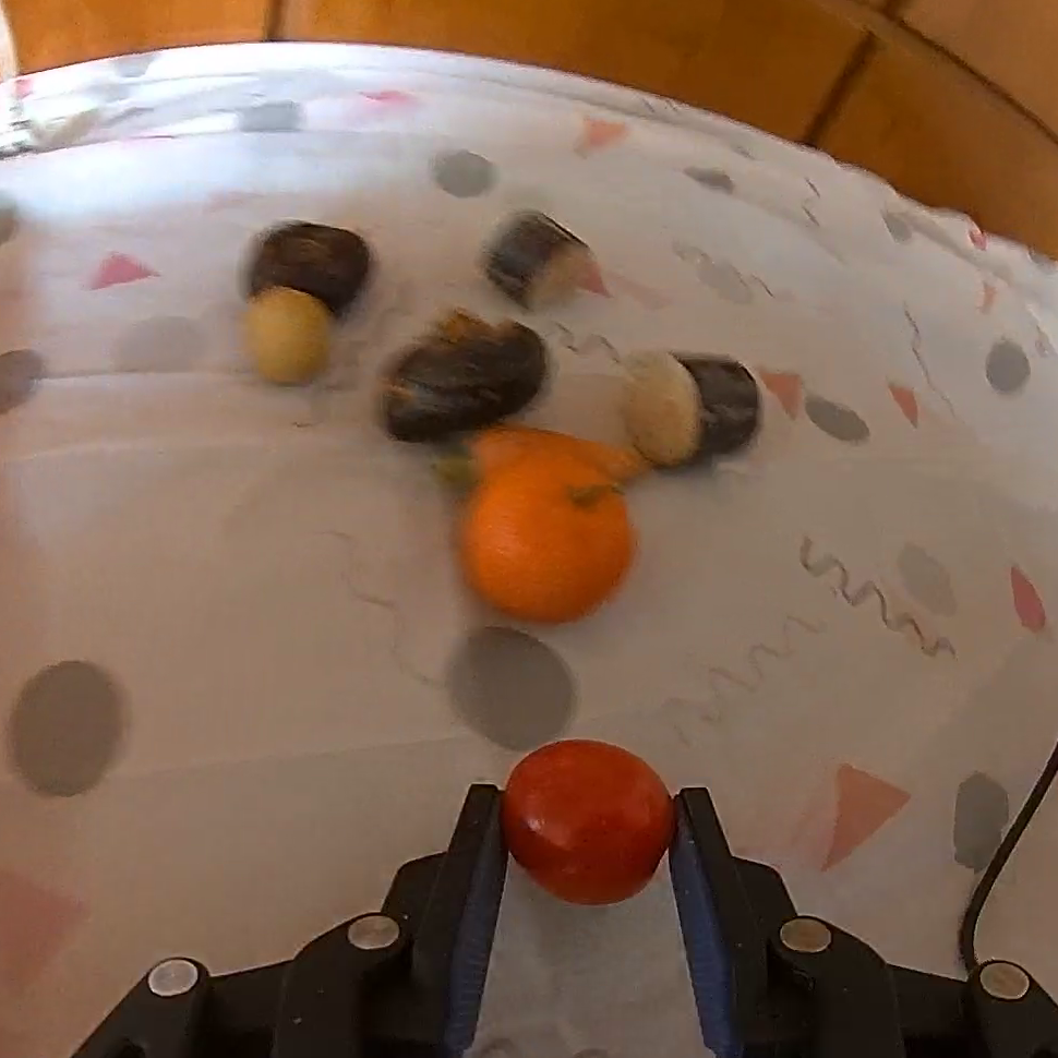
Accounting for perspective, the smaller of the small yellow-brown fruit located at (284,324) and the orange located at (544,545) is the small yellow-brown fruit.
To reach the orange located at (544,545), the small yellow-brown fruit located at (284,324) would have to move horizontally in the image, toward the right.
Toward the orange located at (544,545), the small yellow-brown fruit located at (284,324) must move in the image in this vertical direction: down.
